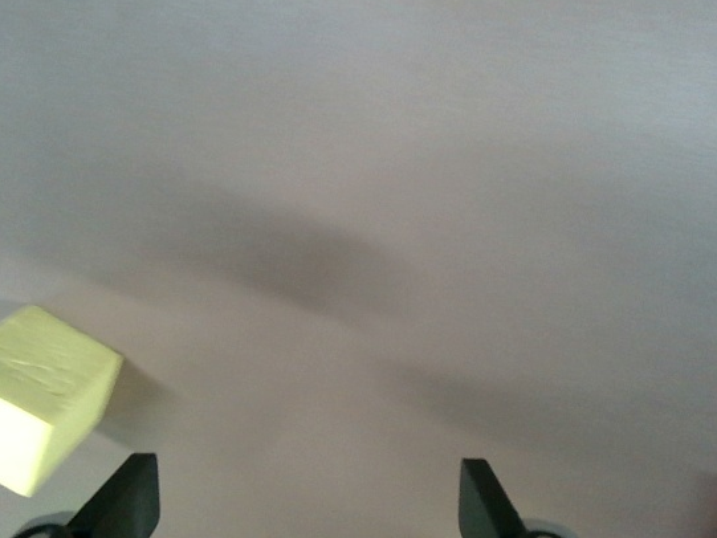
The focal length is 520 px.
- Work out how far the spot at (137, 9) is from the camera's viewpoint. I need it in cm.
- The spot at (137, 9) sits about 21.4 cm away.
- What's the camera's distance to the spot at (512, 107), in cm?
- Maybe 20.5 cm.
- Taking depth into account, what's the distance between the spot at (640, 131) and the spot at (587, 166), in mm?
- Around 22 mm, point to point.
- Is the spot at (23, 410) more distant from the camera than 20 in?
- no
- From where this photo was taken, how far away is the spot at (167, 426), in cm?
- Approximately 30.1 cm.
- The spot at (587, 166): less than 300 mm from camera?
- yes
